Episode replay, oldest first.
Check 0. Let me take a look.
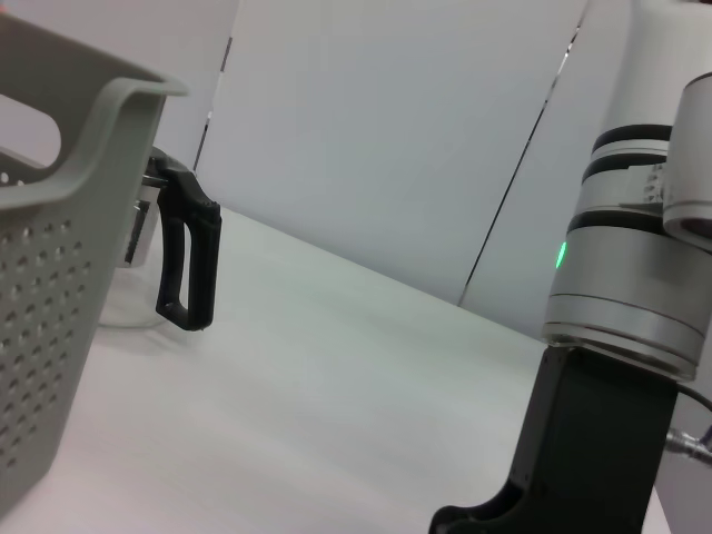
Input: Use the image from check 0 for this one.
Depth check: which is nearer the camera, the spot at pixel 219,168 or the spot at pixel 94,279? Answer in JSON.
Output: {"answer": "spot at pixel 94,279"}
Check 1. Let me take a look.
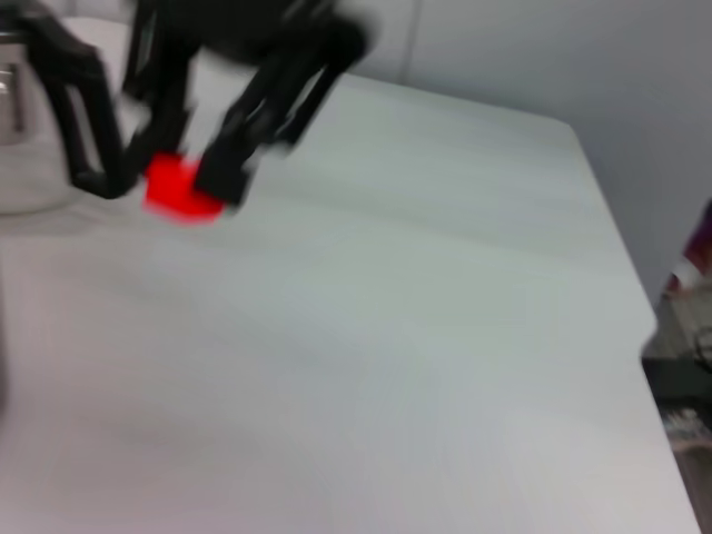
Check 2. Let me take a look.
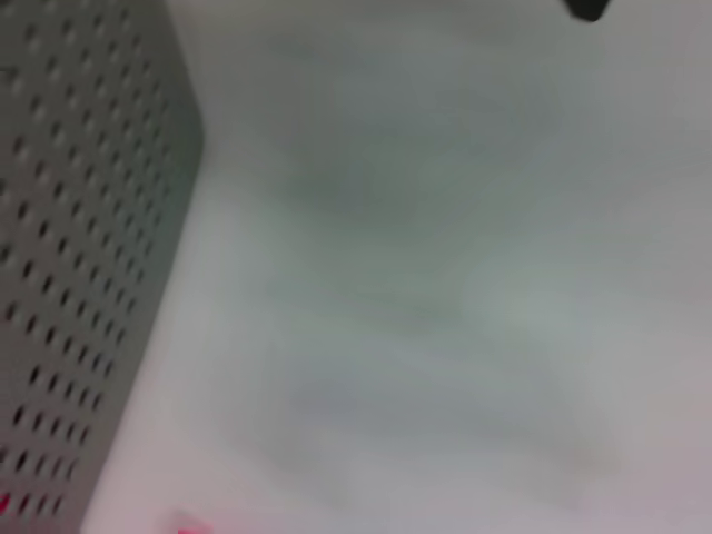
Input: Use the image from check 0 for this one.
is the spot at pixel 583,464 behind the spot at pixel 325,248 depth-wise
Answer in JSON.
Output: {"answer": false}
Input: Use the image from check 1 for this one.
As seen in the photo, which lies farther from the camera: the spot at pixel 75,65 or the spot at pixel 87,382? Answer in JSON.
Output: {"answer": "spot at pixel 75,65"}
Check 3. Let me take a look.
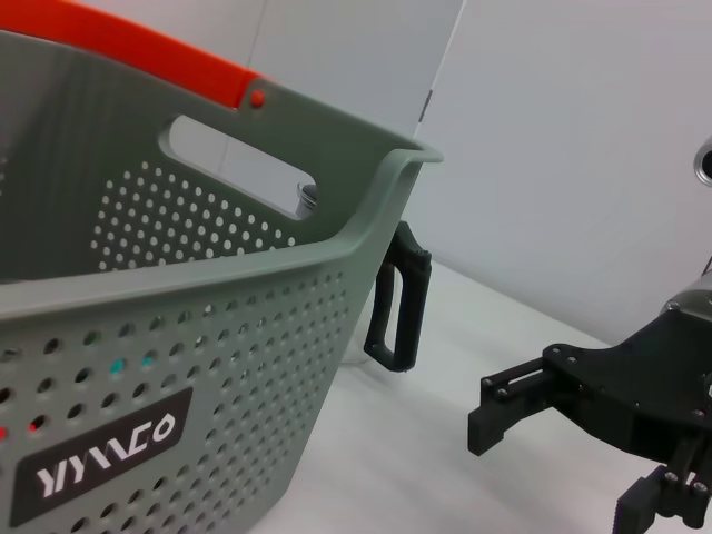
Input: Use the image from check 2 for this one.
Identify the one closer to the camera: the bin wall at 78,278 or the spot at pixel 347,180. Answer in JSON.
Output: {"answer": "bin wall at 78,278"}
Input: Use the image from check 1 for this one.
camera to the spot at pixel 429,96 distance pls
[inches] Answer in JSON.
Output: {"answer_in": 30.0}
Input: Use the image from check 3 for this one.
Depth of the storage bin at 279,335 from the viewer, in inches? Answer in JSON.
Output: {"answer_in": 9.6}
